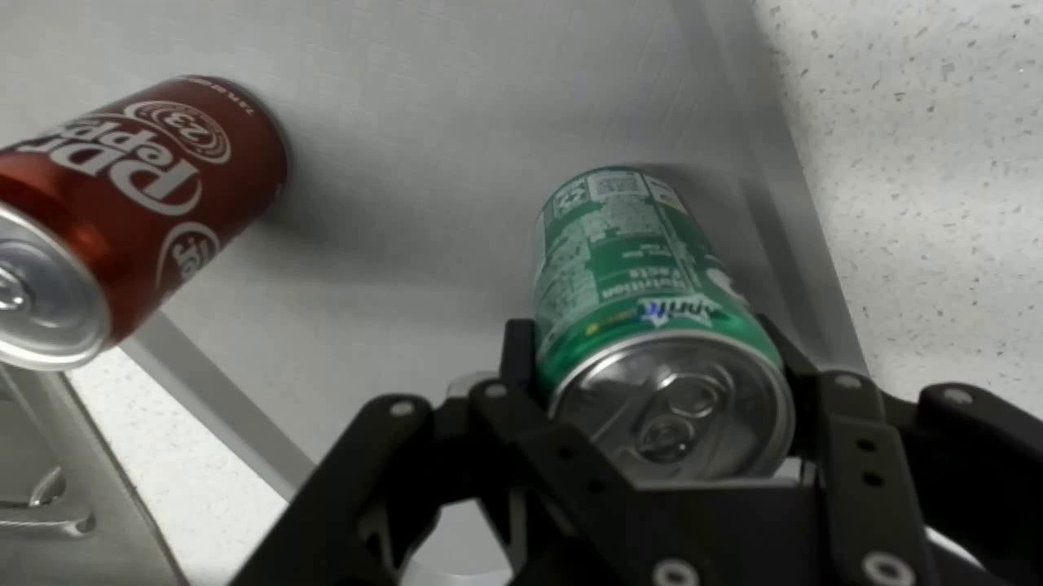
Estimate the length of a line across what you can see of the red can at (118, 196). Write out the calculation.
Real span: about 5.8 cm
Opposite edges: (84, 115), (163, 300)
Apparent span = sqrt((163 - 84)^2 + (300 - 115)^2) = 201 px
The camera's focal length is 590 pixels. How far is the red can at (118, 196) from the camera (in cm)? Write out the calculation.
Depth = focal length * real span / apparent span = 590 * 5.8 / 201 = 17.0 cm
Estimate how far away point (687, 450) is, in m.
0.138
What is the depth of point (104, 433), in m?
0.350
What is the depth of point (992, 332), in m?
0.249
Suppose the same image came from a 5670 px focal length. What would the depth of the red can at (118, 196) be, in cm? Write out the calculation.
Depth = focal length * real span / apparent span = 5670 * 5.8 / 201 = 163.6 cm
